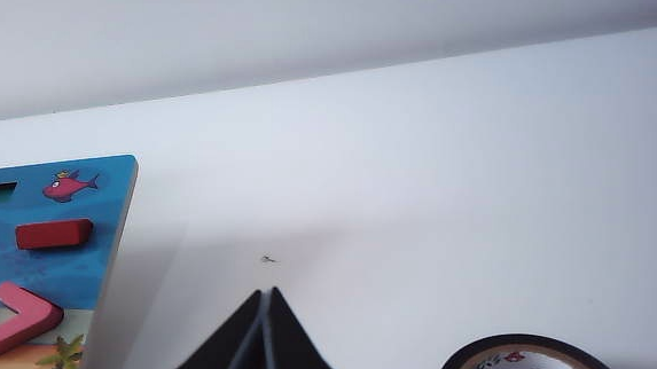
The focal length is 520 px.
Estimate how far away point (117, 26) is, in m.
0.53
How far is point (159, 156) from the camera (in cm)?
43.0
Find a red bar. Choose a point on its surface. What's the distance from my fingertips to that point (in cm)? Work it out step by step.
Where the fingertips would meet: at (265, 305), depth ~ 13.7 cm
Red bar: at (52, 234), depth ~ 24.7 cm
Forward = object depth - fingertip depth = 24.7 - 13.7 = 11.0 cm
Right of the fingertips ~ -10.7 cm
Down from the fingertips ~ -1.5 cm
Straight-line distance = sqrt(forward**2 + right**2 + down**2) = sqrt(11.0**2 + (-10.7)**2 + (-1.5)**2) = 15.4 cm
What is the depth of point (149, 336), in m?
0.26
